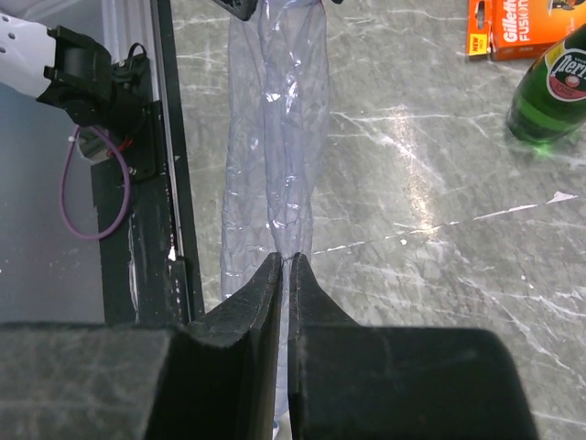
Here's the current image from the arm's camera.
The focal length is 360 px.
[request] Give me the range from the camera to the surface at (125, 265).
[reply] The depth is 49.2 centimetres.
[request] Measured from the camera, is the surface at (501, 89) farther than the surface at (103, 176)? Yes or no?
[reply] no
[request] Compare the depth of the surface at (356, 225) and the surface at (249, 357). Which is farther?
[reply] It's the surface at (356, 225).
